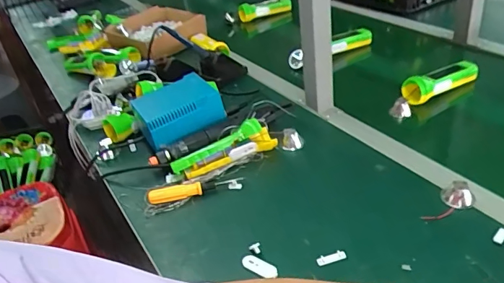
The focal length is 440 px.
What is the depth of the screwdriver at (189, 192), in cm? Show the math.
Opposite edges: (146, 198), (242, 179)
True span across the view ≈ 15.3 cm
Span in the image = √((242 − 146)² + (198 − 179)²) = 98 px
Distance = focal length × true span / span in the image = 440 × 15.3 / 98 = 68.7 cm
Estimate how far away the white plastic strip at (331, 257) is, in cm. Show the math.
Opposite edges: (316, 263), (346, 253)
True span across the view ≈ 3.9 cm
Span in the image = √((346 − 316)² + (263 − 253)²) = 32 px
Distance = focal length × true span / span in the image = 440 × 3.9 / 32 = 53.6 cm
